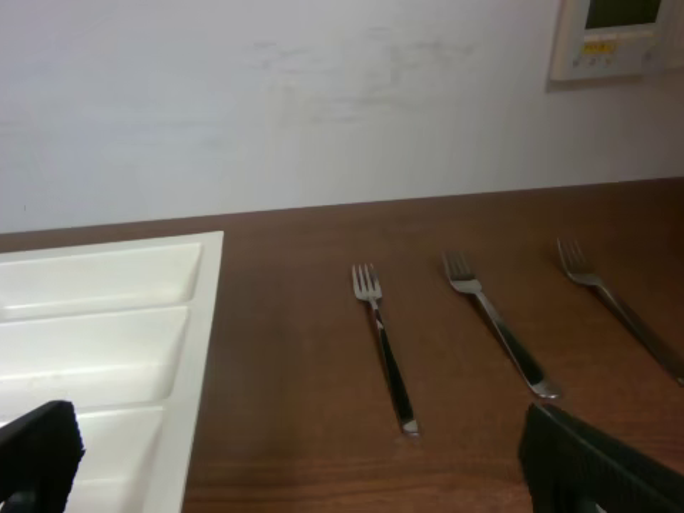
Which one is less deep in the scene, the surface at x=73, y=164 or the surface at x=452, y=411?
The surface at x=452, y=411.
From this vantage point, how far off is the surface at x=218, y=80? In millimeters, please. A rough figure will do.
I'd estimate 553 mm.
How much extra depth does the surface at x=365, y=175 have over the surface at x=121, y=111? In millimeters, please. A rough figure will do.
Approximately 84 mm.
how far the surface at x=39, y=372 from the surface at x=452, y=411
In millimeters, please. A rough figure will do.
Approximately 322 mm.
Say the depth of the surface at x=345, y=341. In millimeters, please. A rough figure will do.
Somewhere near 383 mm.
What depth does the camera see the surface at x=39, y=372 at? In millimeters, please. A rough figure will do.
It's about 352 mm away.
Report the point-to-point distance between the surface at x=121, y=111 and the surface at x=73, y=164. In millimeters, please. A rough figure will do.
approx 99 mm
